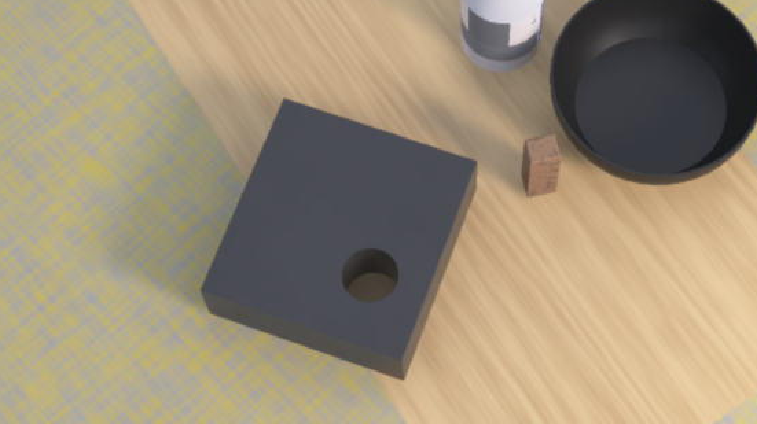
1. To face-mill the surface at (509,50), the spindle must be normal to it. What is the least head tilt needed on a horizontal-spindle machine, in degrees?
0°
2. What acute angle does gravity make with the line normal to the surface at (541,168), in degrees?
89°
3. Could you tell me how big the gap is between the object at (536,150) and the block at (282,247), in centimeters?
2.7 centimetres
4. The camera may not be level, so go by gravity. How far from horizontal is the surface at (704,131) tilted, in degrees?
0°
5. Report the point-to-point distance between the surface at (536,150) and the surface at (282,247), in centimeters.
14.9 centimetres
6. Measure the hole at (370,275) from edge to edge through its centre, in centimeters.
3.1 centimetres
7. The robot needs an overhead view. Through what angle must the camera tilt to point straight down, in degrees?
21°
